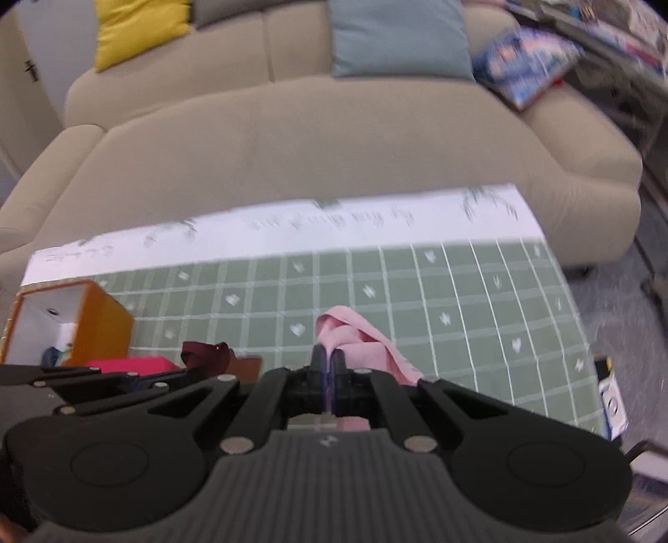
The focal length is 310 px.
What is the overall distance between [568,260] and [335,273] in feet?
2.165

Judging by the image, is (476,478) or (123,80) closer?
(476,478)

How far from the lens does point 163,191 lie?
1.971 ft

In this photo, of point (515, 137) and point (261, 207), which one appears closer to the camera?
point (261, 207)

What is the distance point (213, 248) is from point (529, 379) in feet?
1.665

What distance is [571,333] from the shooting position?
1.133ft

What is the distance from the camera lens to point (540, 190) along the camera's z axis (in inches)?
20.98

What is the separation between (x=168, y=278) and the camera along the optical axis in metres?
0.464

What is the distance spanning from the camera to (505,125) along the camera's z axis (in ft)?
2.057

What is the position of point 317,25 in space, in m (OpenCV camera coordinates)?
(-0.040, -0.834, 0.767)

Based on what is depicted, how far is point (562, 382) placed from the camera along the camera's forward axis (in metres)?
0.314

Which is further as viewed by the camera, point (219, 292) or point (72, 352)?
point (219, 292)

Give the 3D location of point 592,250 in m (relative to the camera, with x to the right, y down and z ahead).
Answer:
(0.716, -0.083, 0.623)

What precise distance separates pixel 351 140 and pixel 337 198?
0.172 m

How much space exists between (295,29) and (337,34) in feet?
0.556

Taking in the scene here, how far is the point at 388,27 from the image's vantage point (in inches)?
26.73

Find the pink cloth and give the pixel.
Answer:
[359,340]

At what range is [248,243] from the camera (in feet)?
1.594
